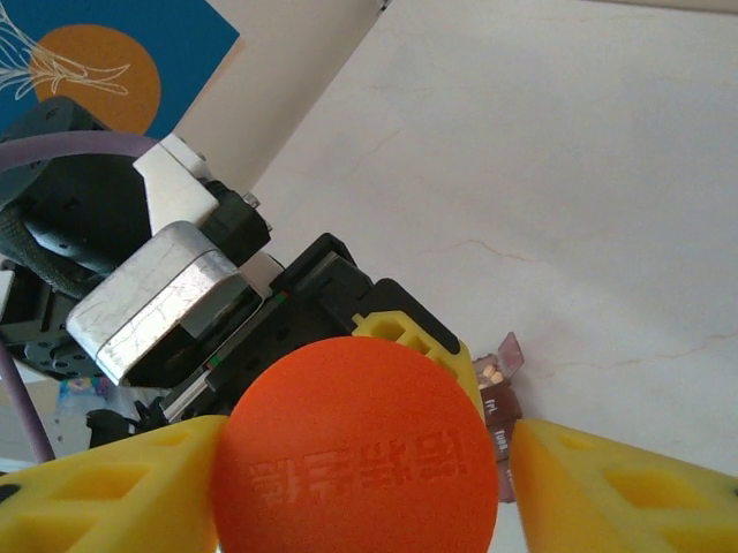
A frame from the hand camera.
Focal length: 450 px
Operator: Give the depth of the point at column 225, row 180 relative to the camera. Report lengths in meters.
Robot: 0.791 meters.
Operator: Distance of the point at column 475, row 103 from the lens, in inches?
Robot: 21.2 inches.
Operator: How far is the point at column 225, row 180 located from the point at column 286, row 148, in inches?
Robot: 5.4 inches.
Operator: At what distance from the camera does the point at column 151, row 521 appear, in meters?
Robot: 0.060 meters.
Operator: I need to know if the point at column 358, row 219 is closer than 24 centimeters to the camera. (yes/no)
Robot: No.
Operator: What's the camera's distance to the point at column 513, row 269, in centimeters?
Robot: 43.4 centimeters.
